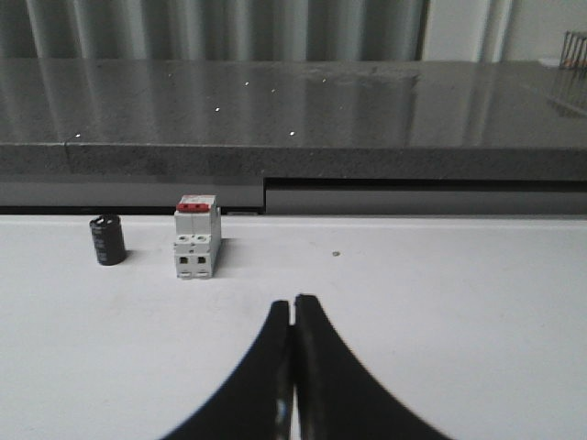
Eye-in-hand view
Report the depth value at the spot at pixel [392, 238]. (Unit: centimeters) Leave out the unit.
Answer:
52.9
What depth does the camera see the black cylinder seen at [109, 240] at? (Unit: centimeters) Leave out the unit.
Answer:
46.8
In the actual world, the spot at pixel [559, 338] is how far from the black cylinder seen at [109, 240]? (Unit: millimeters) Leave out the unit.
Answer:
429
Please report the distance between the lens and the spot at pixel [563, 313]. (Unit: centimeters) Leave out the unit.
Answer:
41.5
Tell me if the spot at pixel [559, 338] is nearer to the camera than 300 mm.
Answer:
no
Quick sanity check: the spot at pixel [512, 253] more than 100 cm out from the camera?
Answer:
no
